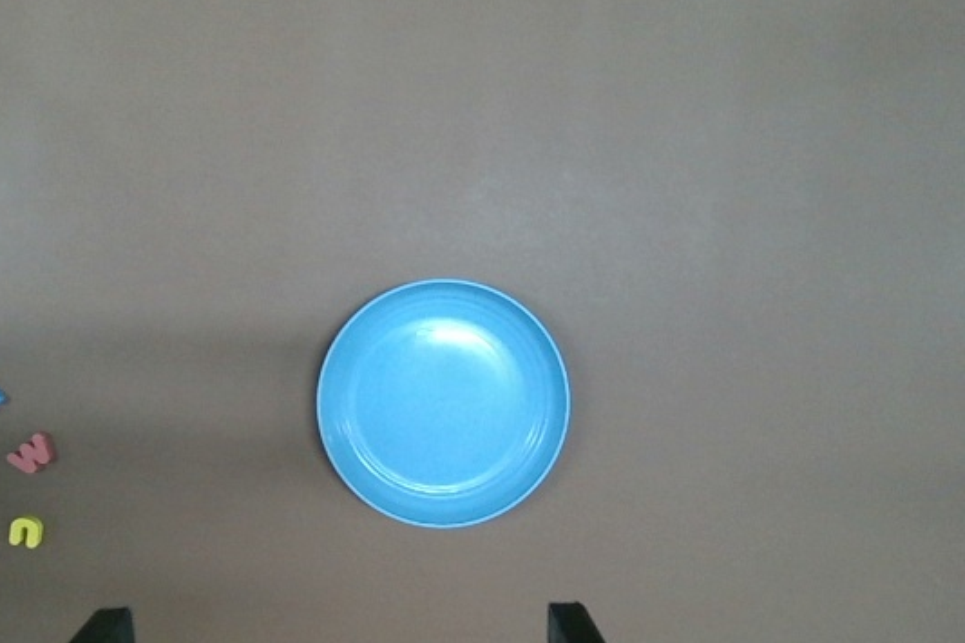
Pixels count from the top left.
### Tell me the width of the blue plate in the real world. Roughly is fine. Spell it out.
Twenty centimetres

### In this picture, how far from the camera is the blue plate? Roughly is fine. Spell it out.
Fifty-seven centimetres

